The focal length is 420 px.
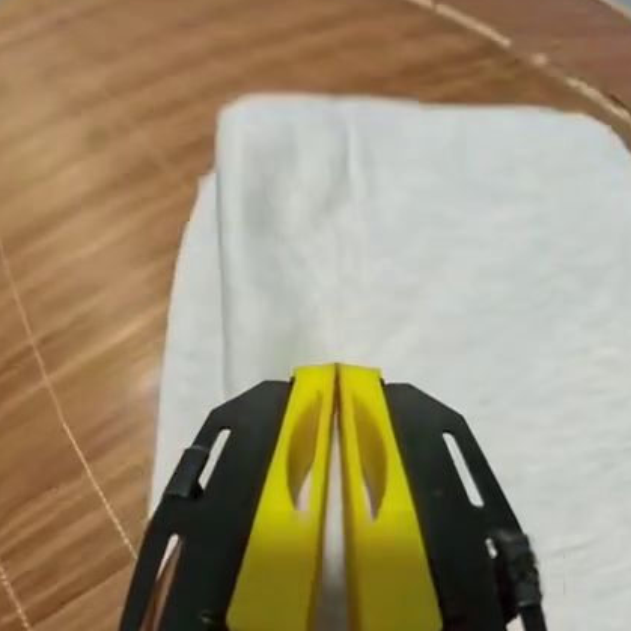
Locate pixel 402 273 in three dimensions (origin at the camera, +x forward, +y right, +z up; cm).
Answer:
(23.0, 4.7, 2.4)

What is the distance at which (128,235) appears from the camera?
26.0 cm

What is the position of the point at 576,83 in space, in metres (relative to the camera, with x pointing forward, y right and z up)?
(0.427, 0.312, 0.297)

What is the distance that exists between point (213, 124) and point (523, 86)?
0.326m

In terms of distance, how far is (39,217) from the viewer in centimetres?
27.1

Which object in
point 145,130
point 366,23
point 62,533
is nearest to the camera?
point 62,533

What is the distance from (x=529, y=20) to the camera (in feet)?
1.797

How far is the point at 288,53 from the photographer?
40.3 cm

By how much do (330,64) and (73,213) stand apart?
280 millimetres

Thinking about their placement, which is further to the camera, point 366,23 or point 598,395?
point 366,23

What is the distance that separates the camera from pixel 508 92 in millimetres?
386

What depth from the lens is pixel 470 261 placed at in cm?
23.9

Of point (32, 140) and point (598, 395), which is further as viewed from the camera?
point (32, 140)

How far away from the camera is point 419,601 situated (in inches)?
2.29

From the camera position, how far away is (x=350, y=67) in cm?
38.9

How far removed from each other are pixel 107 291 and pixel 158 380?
0.233 ft

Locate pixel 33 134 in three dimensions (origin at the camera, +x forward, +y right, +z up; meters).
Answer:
(0.332, -0.259, 0.176)

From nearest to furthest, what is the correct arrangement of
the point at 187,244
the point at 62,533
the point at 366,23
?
the point at 62,533, the point at 187,244, the point at 366,23

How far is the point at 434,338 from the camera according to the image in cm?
21.2

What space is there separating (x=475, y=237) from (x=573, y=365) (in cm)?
9.6

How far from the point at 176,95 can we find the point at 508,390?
14.27 inches

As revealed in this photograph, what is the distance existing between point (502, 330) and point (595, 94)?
42.3cm

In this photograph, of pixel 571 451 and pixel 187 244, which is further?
pixel 187 244
